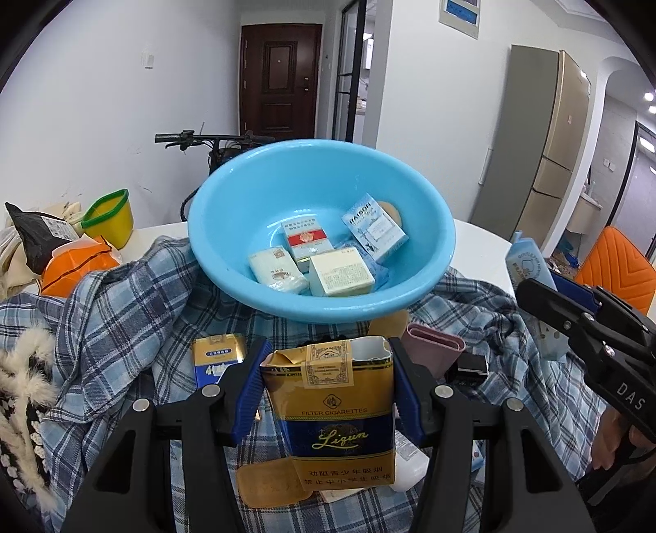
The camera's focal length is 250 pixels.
> Report the depth value at the basin at <230, 230>. A rough figure will do.
I'd estimate 301 millimetres.
> Could you estimate how far the gold Liqun cigarette pack at <332, 410> is from the camera? A rough figure will do.
Roughly 94 millimetres.
> What distance is the light blue Raison pack at <375, 234> from the camera at? A rough figure will do.
The camera is 335 millimetres from the light blue Raison pack at <375, 234>.
> From the camera's point of view, which is nearer: pixel <395, 153> or the white tube at <410, 472>?
Looks like the white tube at <410, 472>.
